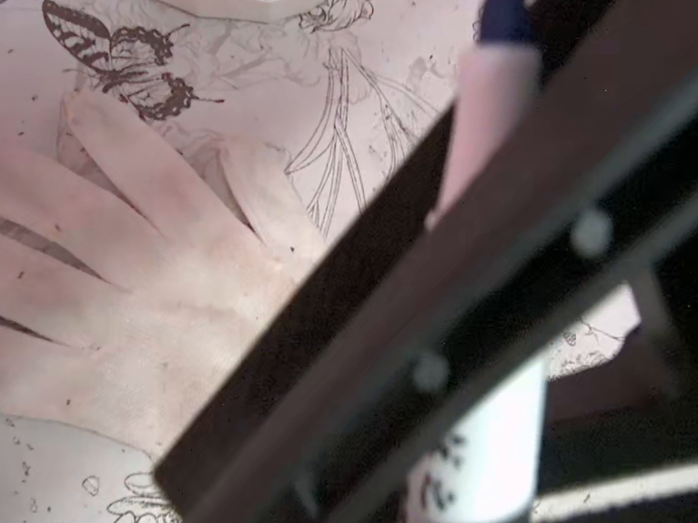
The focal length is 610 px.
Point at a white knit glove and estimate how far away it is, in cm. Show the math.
Position in the image: (150, 329)
Edges: (68, 424), (159, 135)
Apparent size = sqrt((159 - 68)^2 + (424 - 135)^2) = 303 px
True size ≈ 12.3 cm
Depth = focal length * true size / apparent size = 610 * 12.3 / 303 = 24.8 cm
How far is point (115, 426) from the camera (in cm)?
23.1
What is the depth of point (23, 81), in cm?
26.9
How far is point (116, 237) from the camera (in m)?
0.26
